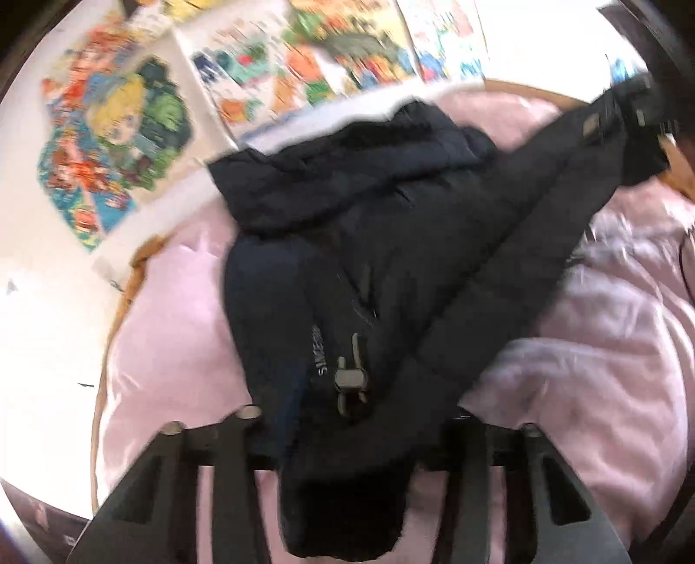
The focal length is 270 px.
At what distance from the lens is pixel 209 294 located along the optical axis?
0.897ft

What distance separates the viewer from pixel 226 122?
0.473 meters

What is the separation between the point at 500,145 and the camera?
0.407m

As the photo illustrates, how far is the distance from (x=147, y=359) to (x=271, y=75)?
2.003 ft

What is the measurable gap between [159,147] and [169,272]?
1.245 ft

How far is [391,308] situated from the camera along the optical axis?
0.660 feet

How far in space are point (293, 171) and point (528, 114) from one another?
52.0 centimetres

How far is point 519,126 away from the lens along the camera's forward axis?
0.387 m

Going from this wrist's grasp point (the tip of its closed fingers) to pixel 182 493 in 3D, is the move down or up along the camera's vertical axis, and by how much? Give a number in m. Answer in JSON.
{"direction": "down", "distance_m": 0.017}

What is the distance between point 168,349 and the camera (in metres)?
0.231

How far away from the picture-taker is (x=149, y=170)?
463 mm

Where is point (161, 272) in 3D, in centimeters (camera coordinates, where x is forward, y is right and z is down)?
(33.5, -28.5, -3.1)

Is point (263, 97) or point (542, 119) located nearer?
point (542, 119)

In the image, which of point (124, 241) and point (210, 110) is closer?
point (210, 110)

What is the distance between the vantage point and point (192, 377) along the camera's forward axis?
0.207 meters

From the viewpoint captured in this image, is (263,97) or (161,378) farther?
(263,97)

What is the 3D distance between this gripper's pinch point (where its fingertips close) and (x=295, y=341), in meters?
0.086

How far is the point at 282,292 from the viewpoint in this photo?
0.249 metres

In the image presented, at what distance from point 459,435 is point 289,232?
1.036 feet

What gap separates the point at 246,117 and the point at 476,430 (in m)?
0.670

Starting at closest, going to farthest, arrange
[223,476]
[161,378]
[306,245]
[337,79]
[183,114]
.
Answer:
1. [223,476]
2. [161,378]
3. [306,245]
4. [183,114]
5. [337,79]

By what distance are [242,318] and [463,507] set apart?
0.772 ft

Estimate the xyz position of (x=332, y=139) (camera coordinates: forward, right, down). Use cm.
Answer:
(37.7, -2.4, -24.6)

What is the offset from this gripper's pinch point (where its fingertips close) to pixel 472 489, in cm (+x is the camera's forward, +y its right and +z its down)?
(-8.8, 2.9, 1.0)

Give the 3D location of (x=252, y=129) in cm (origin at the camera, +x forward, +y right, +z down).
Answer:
(51.3, -22.3, -38.2)

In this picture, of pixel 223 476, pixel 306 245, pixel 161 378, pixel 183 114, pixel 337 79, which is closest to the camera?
pixel 223 476

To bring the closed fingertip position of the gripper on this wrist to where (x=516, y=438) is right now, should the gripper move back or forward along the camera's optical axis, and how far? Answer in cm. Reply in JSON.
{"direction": "back", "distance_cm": 6.8}
